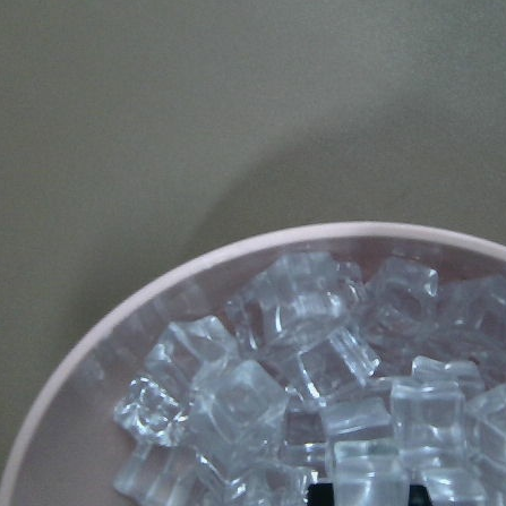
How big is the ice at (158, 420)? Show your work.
Real size ≈ 2.4 cm
Edge pixels: (127, 395), (179, 438)
Size in the image = √((179 − 127)² + (438 − 395)²) = 67 px
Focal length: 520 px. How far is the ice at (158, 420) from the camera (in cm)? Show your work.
Distance = focal length × real size ÷ size in the image = 520 × 2.4 ÷ 67 = 18.6 cm
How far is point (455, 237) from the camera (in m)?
0.13
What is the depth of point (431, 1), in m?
0.22
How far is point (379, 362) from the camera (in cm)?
18.2
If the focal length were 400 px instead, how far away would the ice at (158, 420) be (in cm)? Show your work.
Distance = focal length × real size ÷ size in the image = 400 × 2.4 ÷ 67 = 14.3 cm
